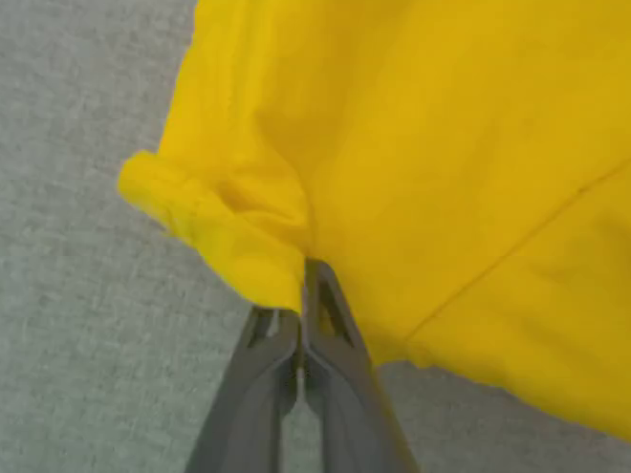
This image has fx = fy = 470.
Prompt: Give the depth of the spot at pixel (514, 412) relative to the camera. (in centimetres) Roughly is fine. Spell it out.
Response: twelve centimetres

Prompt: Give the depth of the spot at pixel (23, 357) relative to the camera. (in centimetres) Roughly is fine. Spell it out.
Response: eleven centimetres

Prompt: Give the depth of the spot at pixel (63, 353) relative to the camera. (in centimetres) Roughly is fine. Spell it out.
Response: eleven centimetres

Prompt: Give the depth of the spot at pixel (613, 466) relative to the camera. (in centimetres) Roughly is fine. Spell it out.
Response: thirteen centimetres

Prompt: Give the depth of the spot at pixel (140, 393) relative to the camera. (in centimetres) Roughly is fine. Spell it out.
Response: eleven centimetres

